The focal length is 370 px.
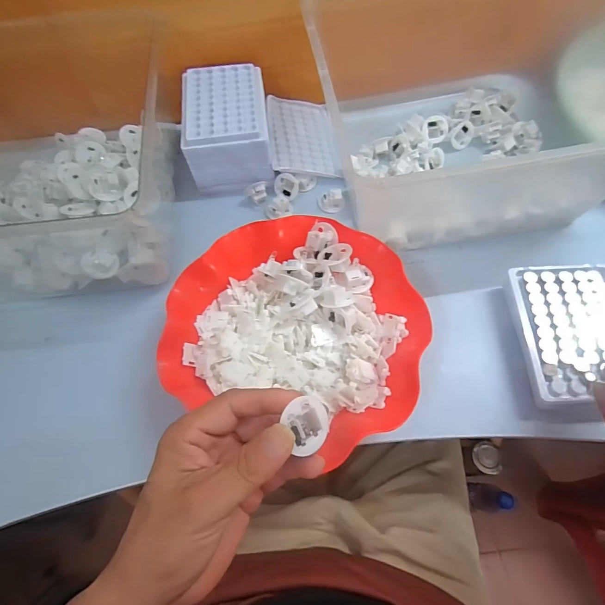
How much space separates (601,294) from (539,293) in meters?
0.055

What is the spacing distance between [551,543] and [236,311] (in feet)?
3.182

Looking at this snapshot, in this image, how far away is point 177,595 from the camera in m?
0.197

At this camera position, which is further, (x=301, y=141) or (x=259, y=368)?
(x=301, y=141)

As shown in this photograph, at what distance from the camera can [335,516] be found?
1.292 feet

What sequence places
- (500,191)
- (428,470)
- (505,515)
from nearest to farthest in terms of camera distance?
(500,191), (428,470), (505,515)

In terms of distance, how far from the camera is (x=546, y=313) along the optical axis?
0.339 meters

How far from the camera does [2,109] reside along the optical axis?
477 mm

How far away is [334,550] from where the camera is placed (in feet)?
1.264

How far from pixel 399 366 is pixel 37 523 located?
835mm

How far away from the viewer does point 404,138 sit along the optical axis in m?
0.465

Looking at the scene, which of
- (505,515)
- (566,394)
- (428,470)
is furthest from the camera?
(505,515)

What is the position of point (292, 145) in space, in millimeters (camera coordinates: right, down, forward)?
(-13, -199, 470)

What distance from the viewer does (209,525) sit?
0.189 metres

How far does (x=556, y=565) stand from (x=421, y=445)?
68.1 centimetres

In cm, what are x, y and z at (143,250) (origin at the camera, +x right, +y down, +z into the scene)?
(-16.0, -5.2, 37.2)

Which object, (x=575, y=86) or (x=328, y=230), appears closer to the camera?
(x=328, y=230)

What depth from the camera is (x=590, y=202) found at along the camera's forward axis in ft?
1.247

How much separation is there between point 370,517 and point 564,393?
24.1cm

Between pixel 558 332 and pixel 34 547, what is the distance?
3.162 ft

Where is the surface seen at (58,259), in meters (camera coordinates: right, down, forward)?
(-0.246, -0.044, 0.373)

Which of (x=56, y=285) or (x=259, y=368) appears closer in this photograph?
(x=259, y=368)

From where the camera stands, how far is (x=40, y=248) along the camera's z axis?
0.385m
